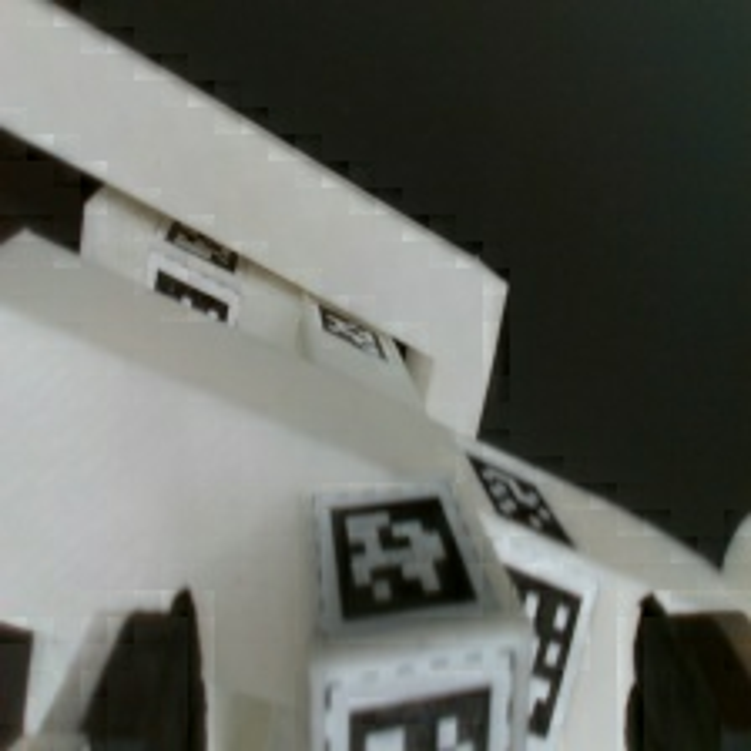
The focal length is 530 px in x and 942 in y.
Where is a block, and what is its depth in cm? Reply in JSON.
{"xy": [417, 645], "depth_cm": 7.2}
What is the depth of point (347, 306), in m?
0.168
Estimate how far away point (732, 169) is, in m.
0.217
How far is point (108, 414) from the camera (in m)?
0.088
